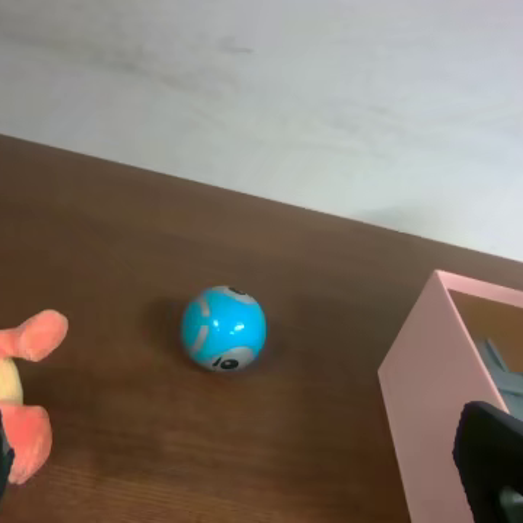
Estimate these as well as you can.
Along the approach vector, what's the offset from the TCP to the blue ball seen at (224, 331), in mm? 188
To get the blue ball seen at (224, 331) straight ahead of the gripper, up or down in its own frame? down
